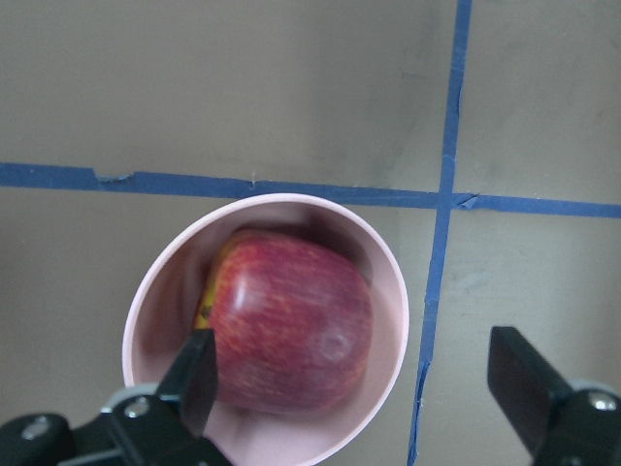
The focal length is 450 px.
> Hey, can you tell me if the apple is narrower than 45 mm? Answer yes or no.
No
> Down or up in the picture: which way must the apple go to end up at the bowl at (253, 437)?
down
